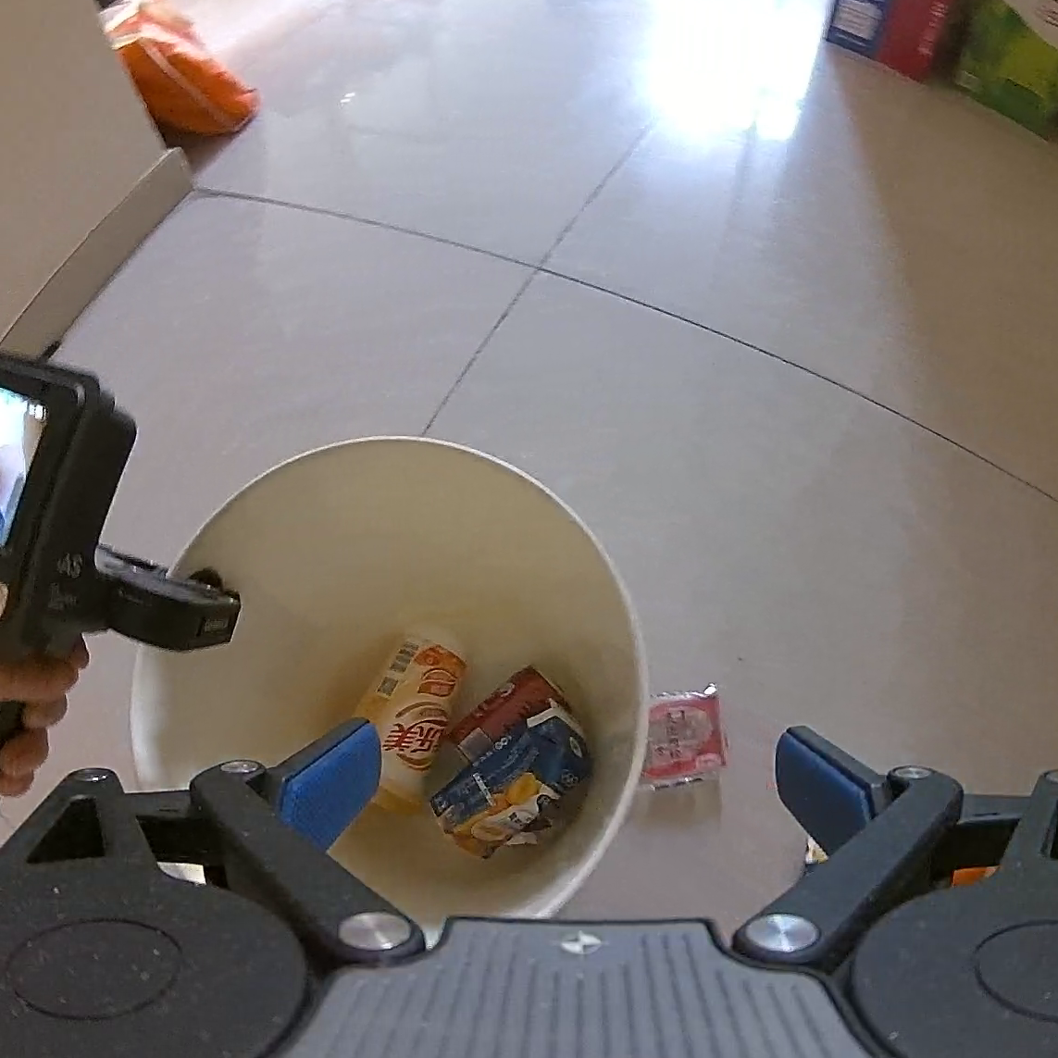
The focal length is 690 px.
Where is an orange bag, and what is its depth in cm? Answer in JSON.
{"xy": [177, 77], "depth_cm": 66.0}
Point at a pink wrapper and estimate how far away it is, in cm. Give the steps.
Pixel: (683, 739)
Edge pixels: (673, 694), (686, 784)
Size in the image = √((686 - 673)² + (784 - 694)²) = 91 px
True size ≈ 7.0 cm
Depth = focal length × true size / size in the image = 690 × 7.0 / 91 = 53.1 cm
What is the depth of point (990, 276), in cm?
71.2
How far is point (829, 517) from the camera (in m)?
0.58
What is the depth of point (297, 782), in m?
0.10
